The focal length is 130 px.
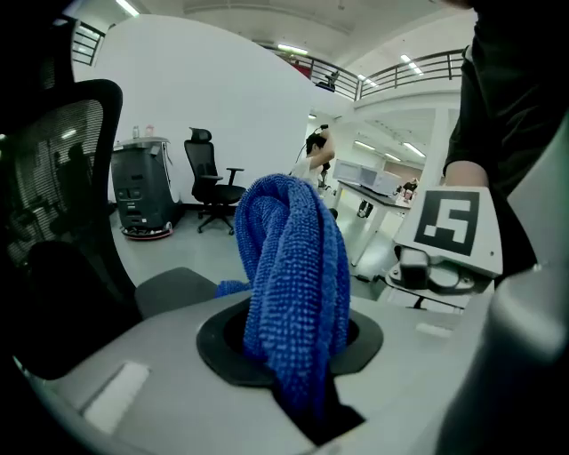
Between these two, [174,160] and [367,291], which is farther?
[174,160]

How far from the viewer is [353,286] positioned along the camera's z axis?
1.114 m

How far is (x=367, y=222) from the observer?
2.604 metres

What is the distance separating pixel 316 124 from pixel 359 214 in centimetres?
335.2

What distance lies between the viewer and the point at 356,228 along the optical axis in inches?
87.24

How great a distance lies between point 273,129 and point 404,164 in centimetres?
655.1

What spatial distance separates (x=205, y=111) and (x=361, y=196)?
2.068 metres

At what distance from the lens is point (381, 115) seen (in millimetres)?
2366

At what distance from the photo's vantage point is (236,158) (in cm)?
163.1

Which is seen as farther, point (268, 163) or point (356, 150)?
point (356, 150)

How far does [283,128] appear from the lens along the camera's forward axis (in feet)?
5.144

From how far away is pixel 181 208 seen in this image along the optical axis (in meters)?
1.626

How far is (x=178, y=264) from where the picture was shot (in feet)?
3.297

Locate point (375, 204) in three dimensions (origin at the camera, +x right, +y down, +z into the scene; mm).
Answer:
(805, -166, 1065)

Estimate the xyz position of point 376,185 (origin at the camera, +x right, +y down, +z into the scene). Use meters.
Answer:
(0.996, -0.419, 1.278)

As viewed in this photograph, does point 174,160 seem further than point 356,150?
No

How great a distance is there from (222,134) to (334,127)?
4.270 metres
